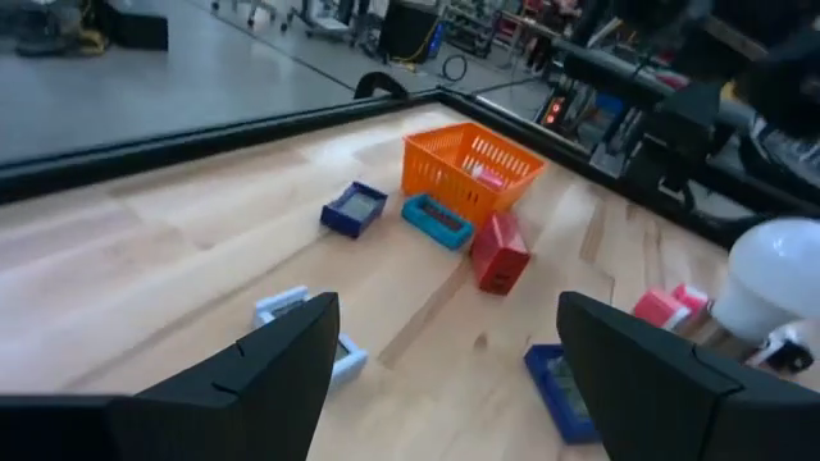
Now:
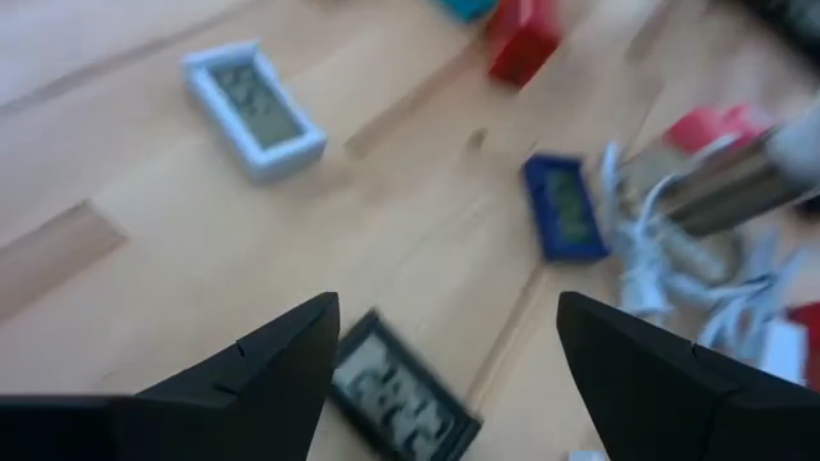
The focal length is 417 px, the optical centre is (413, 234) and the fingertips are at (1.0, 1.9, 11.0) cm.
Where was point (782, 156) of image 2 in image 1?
[727, 321]
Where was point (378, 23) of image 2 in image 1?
[390, 257]
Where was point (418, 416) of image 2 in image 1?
out of view
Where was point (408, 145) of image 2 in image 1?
[428, 352]
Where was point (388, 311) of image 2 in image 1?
out of view
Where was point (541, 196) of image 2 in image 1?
[547, 382]
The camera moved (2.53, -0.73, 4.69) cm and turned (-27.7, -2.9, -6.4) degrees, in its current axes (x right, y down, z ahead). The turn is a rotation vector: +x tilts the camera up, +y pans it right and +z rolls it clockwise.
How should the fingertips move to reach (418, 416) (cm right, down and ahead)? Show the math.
Match in image 1: out of view, so can't triangulate
Depth ≈ 15.5 cm
Right of the camera = (x - centre x) × depth / focal length = (418 - 413) × 15.5 / 417 = 0.2 cm
Down from the camera = (y - centre y) × depth / focal length = (416 - 234) × 15.5 / 417 = 6.8 cm
From the fingertips = (right, down, depth) - fingertips = (0.2, 6.8, 15.5) - (1.0, 1.9, 11.0) = (-0.8, 4.9, 4.5) cm
Between the fingers? no
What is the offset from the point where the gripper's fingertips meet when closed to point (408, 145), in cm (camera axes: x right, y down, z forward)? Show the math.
Match in image 1: (428, 352)
Lens distortion: small
With the camera's turn undone = (428, 352) rotated by (27.7, 2.9, 6.4) degrees = (447, 149)
Disparity in x = 447 - 408 = 39 px
Pixels from centre = 447 - 413 = 34 px
Depth = (focal length × move right - pixels from centre × move ahead) / disparity = (417 × 2.53 - 34 × 4.69) / 39 = (1055.01 - 159.46) / 39 = 895.55 / 39 = 23.0 cm
Right of the camera = (x - centre x) × depth / focal length = (408 - 413) × 23.0 / 417 = -0.3 cm
Down from the camera = (y - centre y) × depth / focal length = (145 - 234) × 23.0 / 417 = -4.9 cm
From the fingertips = (right, down, depth) - fingertips = (-0.3, -4.9, 23.0) - (1.0, 1.9, 11.0) = (-1.3, -6.8, 12.0) cm
Between the fingers? no
